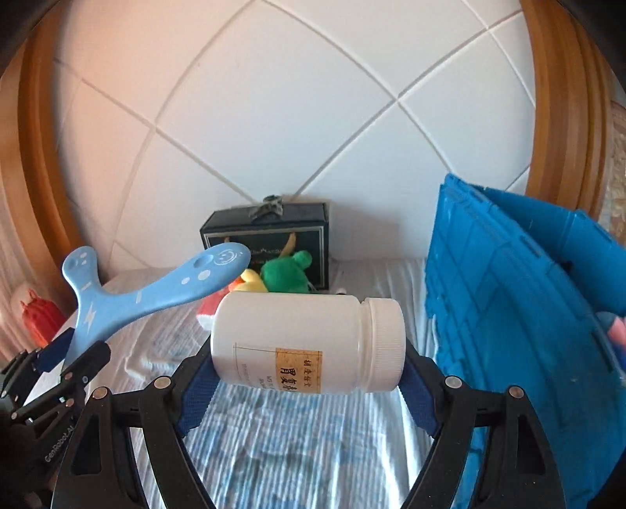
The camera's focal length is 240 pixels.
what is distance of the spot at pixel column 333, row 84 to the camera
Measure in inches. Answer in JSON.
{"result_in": 16.4}
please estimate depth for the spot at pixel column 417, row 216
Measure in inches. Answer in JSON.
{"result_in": 23.3}
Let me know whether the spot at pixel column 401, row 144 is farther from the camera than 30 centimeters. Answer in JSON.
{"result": true}
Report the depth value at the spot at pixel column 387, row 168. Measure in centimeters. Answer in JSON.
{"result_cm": 52.6}
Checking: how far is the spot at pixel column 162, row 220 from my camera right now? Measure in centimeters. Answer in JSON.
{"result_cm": 59.8}
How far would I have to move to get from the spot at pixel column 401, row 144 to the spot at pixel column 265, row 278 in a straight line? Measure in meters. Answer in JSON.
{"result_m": 0.437}
